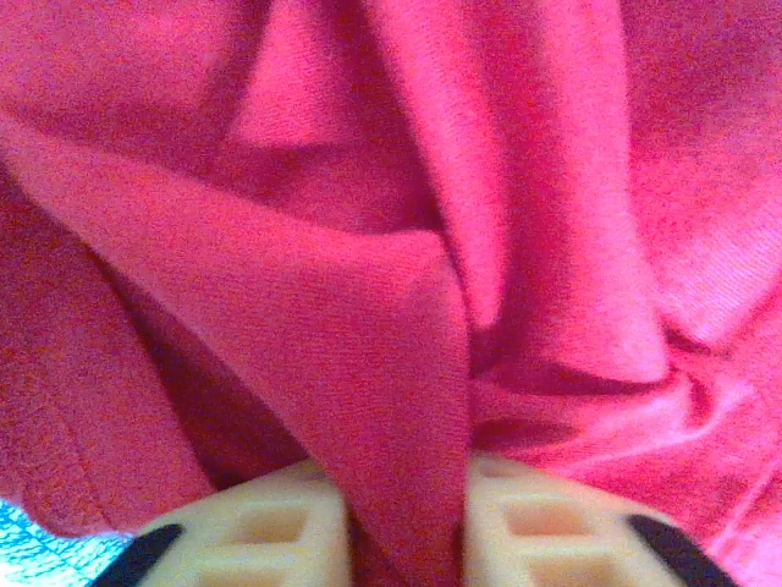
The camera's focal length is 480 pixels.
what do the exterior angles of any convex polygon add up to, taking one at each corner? they always add up to 360 degrees.
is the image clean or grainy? it's pretty grainy, with visible color noise all over.
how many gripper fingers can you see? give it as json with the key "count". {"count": 2}
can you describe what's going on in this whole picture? a gripper with two pale, cream-colored fingers is at the bottom of the view, with a fold of pinkish-red fabric between them. the crumpled cloth fills most of the frame, and a bit of bright blue and white shows in the bottom left corner.
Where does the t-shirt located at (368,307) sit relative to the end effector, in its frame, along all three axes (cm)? Left by 0.6 cm; up by 3.8 cm; back by 0.5 cm
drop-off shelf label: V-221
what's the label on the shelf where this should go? it's V-221
